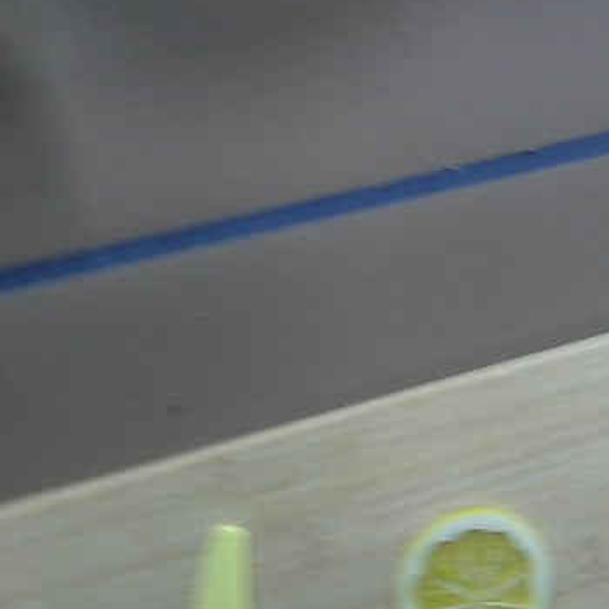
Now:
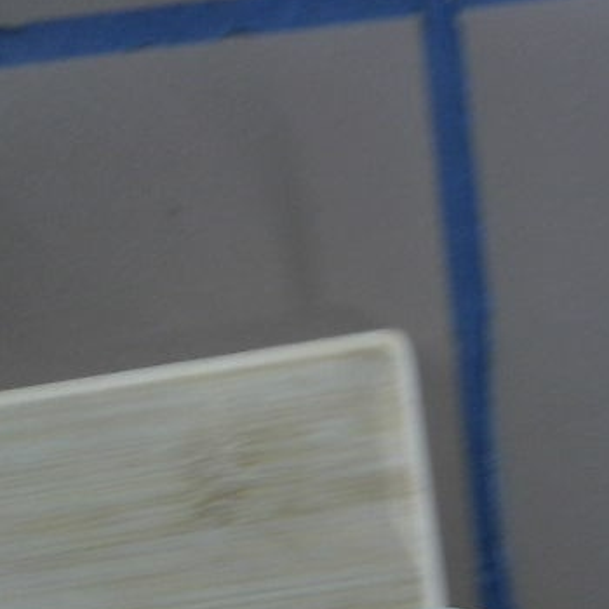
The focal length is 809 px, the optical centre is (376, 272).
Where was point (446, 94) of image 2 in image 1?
out of view
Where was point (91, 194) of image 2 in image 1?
[595, 238]
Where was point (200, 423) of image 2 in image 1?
out of view
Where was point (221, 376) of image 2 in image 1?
out of view
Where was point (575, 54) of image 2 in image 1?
out of view
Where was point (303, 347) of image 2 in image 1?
out of view
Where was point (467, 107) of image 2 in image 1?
out of view
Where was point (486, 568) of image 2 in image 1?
out of view
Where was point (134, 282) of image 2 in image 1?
out of view
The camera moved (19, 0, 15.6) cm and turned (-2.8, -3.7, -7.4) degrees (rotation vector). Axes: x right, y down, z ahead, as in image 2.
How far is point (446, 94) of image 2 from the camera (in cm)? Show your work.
Same point in image 1: out of view, so can't triangulate
Depth by eye ≈ 19.6 cm
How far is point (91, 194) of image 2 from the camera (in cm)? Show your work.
Same point in image 1: (595, 238)
Lens distortion: small
Without the rotation = (595, 238) rotated by (2.8, 3.7, 7.4) degrees = (658, 230)
Disparity in x = 658 − 91 = 567 px
Pixels from centre = 658 − 376 = 282 px
Depth = (focal length × move right − pixels from centre × move ahead) ÷ disparity = (809 × 19 − 282 × 15.6) ÷ 567 = (15371 − 4399.2) ÷ 567 = 10971.8 ÷ 567 = 19.4 cm
